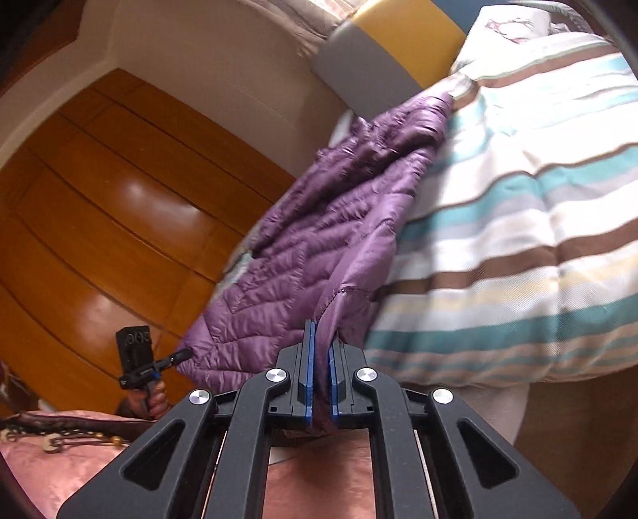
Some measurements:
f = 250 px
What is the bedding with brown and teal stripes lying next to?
It is next to the purple quilted garment.
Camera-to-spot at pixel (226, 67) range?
117.9 cm
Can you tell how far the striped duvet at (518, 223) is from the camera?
12.2 cm
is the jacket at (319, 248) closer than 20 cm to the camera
no
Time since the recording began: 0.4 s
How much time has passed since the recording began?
0.4 seconds have passed since the recording began.
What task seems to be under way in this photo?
Handling or folding a garment
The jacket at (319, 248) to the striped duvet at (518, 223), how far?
20.9 cm
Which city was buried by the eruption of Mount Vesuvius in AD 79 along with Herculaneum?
Pompeii was buried along with Herculaneum.
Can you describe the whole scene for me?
A two-jawed gripper is holding a purple quilted garment beside striped bedding in what looks like a bedroom. Shiny orange-brown wooden panels and a pale wall are on the left, and a hand holding a black device is visible at the lower left. Grey, yellow and blue padded shapes are at the top.
